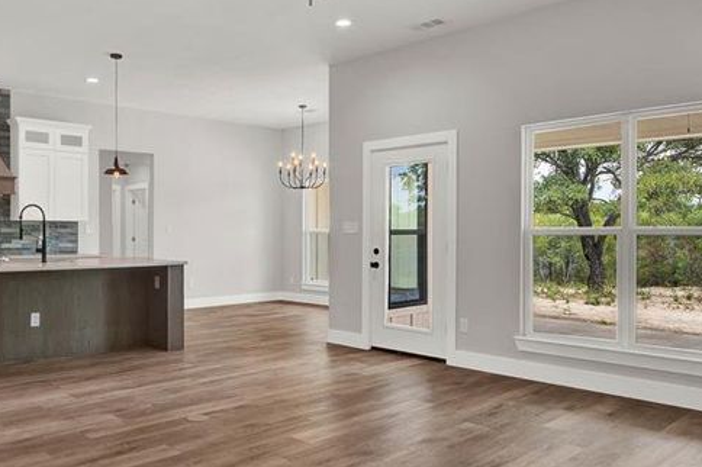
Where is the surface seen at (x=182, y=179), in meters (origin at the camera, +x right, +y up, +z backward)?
(-2.65, 0.84, -9.73)

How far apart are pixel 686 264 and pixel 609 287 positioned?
557 mm

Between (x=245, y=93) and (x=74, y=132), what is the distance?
7.54 feet

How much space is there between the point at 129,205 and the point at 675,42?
8.31 meters

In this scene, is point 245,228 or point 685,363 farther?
point 245,228

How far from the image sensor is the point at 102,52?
632cm

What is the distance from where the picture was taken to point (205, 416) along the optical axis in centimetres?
401

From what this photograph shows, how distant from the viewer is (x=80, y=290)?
5.91m

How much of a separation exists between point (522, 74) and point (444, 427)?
9.82ft

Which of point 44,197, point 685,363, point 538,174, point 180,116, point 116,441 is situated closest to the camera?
point 116,441

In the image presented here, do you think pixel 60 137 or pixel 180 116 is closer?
pixel 60 137

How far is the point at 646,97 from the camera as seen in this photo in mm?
4776

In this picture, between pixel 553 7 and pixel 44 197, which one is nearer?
pixel 553 7

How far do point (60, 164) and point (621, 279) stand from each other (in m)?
6.59

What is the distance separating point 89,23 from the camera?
5.42 meters

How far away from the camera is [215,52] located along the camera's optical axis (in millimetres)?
6390

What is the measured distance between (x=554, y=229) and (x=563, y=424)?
5.66 feet

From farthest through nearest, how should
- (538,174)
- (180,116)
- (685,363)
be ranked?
(180,116) → (538,174) → (685,363)

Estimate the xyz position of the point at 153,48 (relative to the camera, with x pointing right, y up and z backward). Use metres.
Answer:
(-1.98, 1.83, -6.20)

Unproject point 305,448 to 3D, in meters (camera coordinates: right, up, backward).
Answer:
(-0.26, -1.19, -3.45)

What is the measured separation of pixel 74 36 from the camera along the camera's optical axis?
5.77m

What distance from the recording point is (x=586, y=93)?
5057 mm

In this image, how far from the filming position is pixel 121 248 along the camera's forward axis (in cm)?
1056
